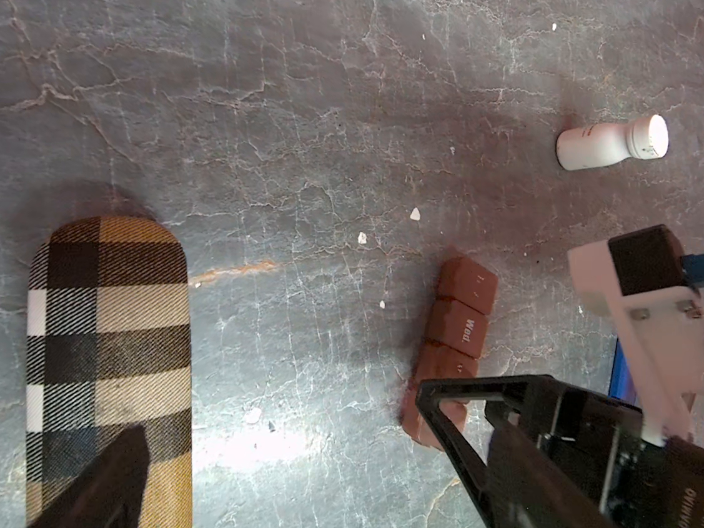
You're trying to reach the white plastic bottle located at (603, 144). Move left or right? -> right
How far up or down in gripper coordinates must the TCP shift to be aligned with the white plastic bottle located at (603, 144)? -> down by 0.025 m
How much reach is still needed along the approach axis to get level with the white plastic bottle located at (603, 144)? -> 0.271 m
